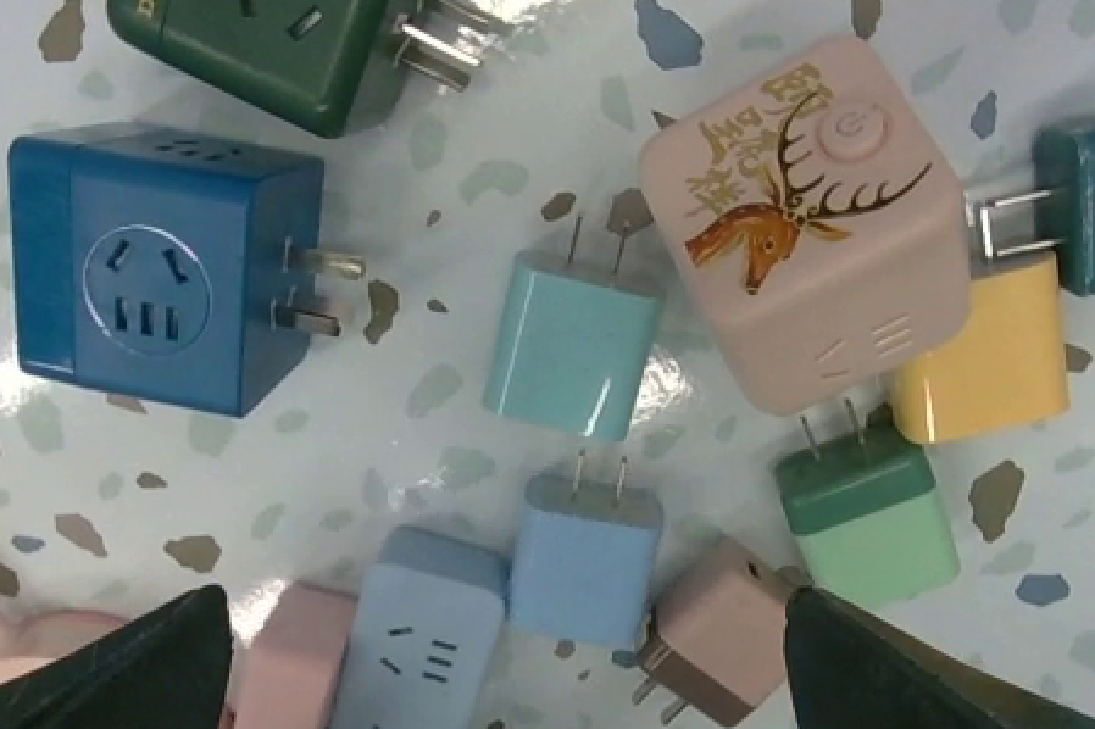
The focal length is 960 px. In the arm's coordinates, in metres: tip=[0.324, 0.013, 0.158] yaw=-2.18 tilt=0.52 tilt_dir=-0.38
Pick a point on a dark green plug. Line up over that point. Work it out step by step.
Dark green plug: at (291, 1)
Going straight down, the gripper lands at: (566, 400)
Offset right in the image ≈ -0.056 m
Offset up in the image ≈ 0.095 m
Image right, in the arm's axes = (cos(yaw), sin(yaw)) = (cos(-2.18), sin(-2.18)) = (-0.572, -0.820)
Image up, in the arm's axes = (-sin(yaw), cos(yaw)) = (0.820, -0.572)
Move = offset right × image right + offset up × image up = -0.056 × (-0.572, -0.820) + 0.095 × (0.820, -0.572) = (0.110, -0.008) m
Target = tip + move = (0.324, 0.013) + (0.110, -0.008) = (0.434, 0.005) m
Distance to move = √(0.110² + (-0.008)²) = 0.110 m
Lined up before the move (within 0.02 m)? 0.110 ≥ 0.02, so no
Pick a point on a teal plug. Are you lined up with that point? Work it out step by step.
Teal plug: at (579, 325)
Going straight down, the gripper lands at: (566, 400)
Offset right in the image ≈ 0.004 m
Offset up in the image ≈ 0.021 m
Image right, in the arm's axes = (cos(yaw), sin(yaw)) = (cos(-2.18), sin(-2.18)) = (-0.572, -0.820)
Image up, in the arm's axes = (-sin(yaw), cos(yaw)) = (0.820, -0.572)
Move = offset right × image right + offset up × image up = 0.004 × (-0.572, -0.820) + 0.021 × (0.820, -0.572) = (0.015, -0.015) m
Target = tip + move = (0.324, 0.013) + (0.015, -0.015) = (0.339, -0.002) m
Distance to move = √(0.015² + (-0.015)²) = 0.021 m
Lined up (within 0.02 m)? 0.021 ≥ 0.02, so no
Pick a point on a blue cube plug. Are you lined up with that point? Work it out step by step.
Blue cube plug: at (588, 537)
Going straight down, the gripper lands at: (566, 400)
Offset right in the image ≈ 0.008 m
Offset up in the image ≈ -0.042 m
Image right, in the arm's axes = (cos(yaw), sin(yaw)) = (cos(-2.18), sin(-2.18)) = (-0.572, -0.820)
Image up, in the arm's axes = (-sin(yaw), cos(yaw)) = (0.820, -0.572)
Move = offset right × image right + offset up × image up = 0.008 × (-0.572, -0.820) + (-0.042) × (0.820, -0.572) = (-0.039, 0.017) m
Target = tip + move = (0.324, 0.013) + (-0.039, 0.017) = (0.285, 0.030) m
Distance to move = √((-0.039)² + 0.017²) = 0.043 m
Lined up (within 0.02 m)? 0.043 ≥ 0.02, so no
